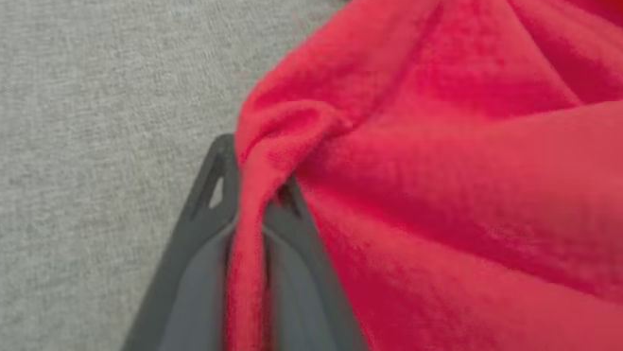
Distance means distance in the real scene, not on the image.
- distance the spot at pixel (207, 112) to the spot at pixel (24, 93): 63 mm
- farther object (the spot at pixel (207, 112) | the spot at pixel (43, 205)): The spot at pixel (207, 112)
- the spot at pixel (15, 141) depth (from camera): 131 mm
